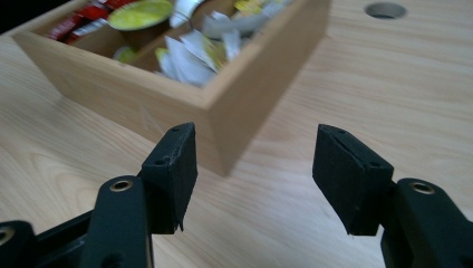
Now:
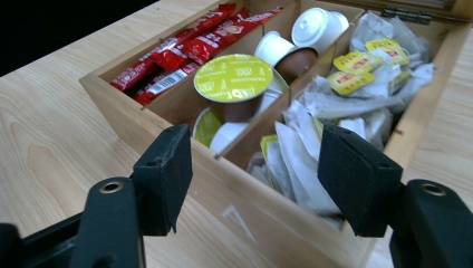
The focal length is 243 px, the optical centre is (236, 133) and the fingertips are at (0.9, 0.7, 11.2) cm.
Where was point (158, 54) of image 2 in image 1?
[84, 10]
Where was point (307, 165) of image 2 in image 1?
[191, 62]
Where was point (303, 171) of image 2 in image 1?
[187, 66]
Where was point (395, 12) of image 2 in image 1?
out of view
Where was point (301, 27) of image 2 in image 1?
out of view
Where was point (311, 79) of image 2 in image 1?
[209, 13]
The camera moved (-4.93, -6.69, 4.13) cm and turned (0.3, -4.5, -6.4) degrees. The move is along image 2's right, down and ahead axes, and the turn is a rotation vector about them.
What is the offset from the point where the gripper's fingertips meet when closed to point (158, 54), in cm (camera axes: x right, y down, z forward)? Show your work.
Same point in image 1: (84, 10)
Lens distortion: small
With the camera's turn undone = (84, 10) rotated by (-0.3, 4.5, 6.4) degrees = (123, 2)
Disparity in y = 2 - 54 = -52 px
Pixels from centre = 2 - 133 = -131 px
Depth = (focal length · move down - pixels from centre · move ahead) / disparity = (243 · (-6.69) - (-131) · 4.13) / (-52) = (-1625.67 - (-541.03)) / (-52) = -1084.64 / (-52) = 20.9 cm
Right of the camera = (x - centre x) · depth / focal length = (158 - 236) · 20.9 / 243 = -6.7 cm
Down from the camera = (y - centre y) · depth / focal length = (54 - 133) · 20.9 / 243 = -6.8 cm
From the fingertips = (right, down, depth) - fingertips = (-6.7, -6.8, 20.9) - (0.9, 0.7, 11.2) = (-7.6, -7.5, 9.7) cm
Between the fingers? no
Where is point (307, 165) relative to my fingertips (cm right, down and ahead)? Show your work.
Same point in image 1: (191, 62)
Lens distortion: small
With the camera's turn undone = (191, 62) rotated by (-0.3, 4.5, 6.4) degrees = (218, 61)
Disparity in y = 61 - 165 = -104 px
Pixels from centre = 61 - 133 = -72 px
Depth = (focal length · move down - pixels from centre · move ahead) / disparity = (243 · (-6.69) - (-72) · 4.13) / (-104) = (-1625.67 - (-297.36)) / (-104) = -1328.31 / (-104) = 12.8 cm
Right of the camera = (x - centre x) · depth / focal length = (307 - 236) · 12.8 / 243 = 3.7 cm
Down from the camera = (y - centre y) · depth / focal length = (165 - 133) · 12.8 / 243 = 1.7 cm
From the fingertips = (right, down, depth) - fingertips = (3.7, 1.7, 12.8) - (0.9, 0.7, 11.2) = (2.8, 1.0, 1.6) cm
Between the fingers? maybe
